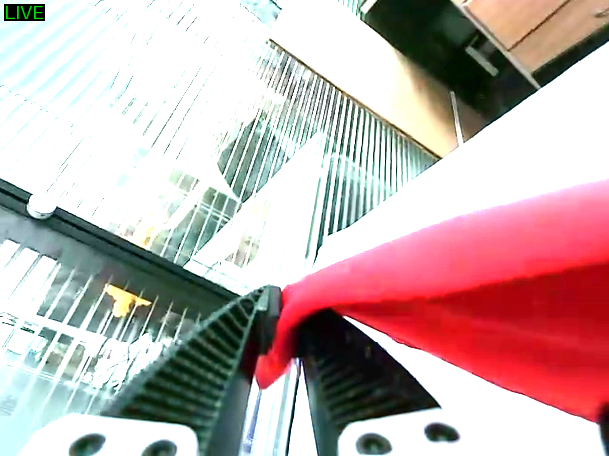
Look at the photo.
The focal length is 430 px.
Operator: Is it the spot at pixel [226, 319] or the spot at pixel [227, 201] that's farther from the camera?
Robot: The spot at pixel [227, 201]
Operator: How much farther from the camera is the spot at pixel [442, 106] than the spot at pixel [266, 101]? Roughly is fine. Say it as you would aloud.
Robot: Twenty-five inches
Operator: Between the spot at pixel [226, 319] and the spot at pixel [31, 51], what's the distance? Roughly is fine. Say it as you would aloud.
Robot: Thirty-nine inches
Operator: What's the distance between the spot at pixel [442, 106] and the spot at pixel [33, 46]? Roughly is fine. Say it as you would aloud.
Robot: Sixty-four inches
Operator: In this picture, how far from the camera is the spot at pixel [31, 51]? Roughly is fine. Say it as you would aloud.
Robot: Thirty-four inches
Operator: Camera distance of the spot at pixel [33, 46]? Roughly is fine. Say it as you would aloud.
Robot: Thirty-four inches
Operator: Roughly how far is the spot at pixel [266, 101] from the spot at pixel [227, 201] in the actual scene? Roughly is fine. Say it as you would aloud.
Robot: Seventeen inches
